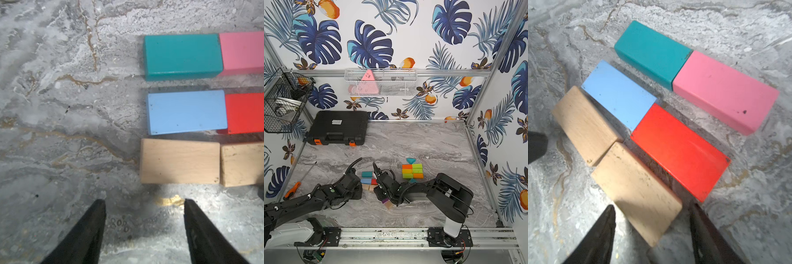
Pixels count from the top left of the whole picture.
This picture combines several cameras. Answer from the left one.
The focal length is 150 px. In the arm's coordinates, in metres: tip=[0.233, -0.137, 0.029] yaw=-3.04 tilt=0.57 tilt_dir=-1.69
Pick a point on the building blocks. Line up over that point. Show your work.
Building blocks: pixel (259, 111)
Where the gripper would land: (141, 195)
Offset right in the picture ≈ 0.092 m
Offset up in the picture ≈ 0.061 m
Picture right, in the arm's axes = (cos(yaw), sin(yaw)) = (cos(-3.04), sin(-3.04)) = (-0.995, -0.101)
Picture up, in the arm's axes = (-sin(yaw), cos(yaw)) = (0.101, -0.995)
Move = offset right × picture right + offset up × picture up = 0.092 × (-0.995, -0.101) + 0.061 × (0.101, -0.995) = (-0.085, -0.070) m
Target = tip + move = (0.233, -0.137) + (-0.085, -0.070) = (0.148, -0.207) m
Distance to move = √((-0.085)² + (-0.070)²) = 0.110 m
Lined up already (within 0.02 m)? 0.110 ≥ 0.02, so no
